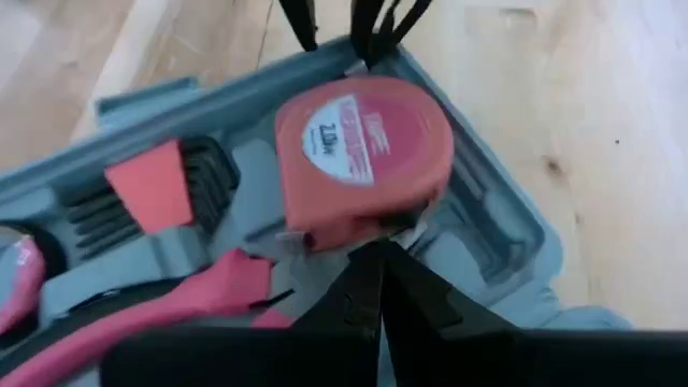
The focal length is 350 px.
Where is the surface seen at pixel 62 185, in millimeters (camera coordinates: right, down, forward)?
(-100, -4, 122)

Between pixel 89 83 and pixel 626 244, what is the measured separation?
254mm

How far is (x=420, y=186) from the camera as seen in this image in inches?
4.04

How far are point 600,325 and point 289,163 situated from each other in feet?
0.349

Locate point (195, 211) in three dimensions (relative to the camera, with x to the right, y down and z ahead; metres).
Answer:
(-0.051, 0.005, 0.118)

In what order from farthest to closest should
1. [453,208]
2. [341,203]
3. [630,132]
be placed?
[630,132], [453,208], [341,203]

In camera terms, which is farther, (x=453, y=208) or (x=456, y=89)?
(x=456, y=89)

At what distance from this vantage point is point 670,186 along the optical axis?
147 millimetres

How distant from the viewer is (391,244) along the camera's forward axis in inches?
4.05

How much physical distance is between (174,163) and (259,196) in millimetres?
33

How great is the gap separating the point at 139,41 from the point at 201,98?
0.091 meters

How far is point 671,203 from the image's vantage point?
5.67 inches

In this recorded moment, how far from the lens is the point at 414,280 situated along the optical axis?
78 mm

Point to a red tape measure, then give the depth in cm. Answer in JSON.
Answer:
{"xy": [360, 161], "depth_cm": 10.6}

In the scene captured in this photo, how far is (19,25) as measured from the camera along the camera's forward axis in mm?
191

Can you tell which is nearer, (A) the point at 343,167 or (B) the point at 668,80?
(A) the point at 343,167

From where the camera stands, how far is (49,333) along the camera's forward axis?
102 mm

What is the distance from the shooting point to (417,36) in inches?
7.27
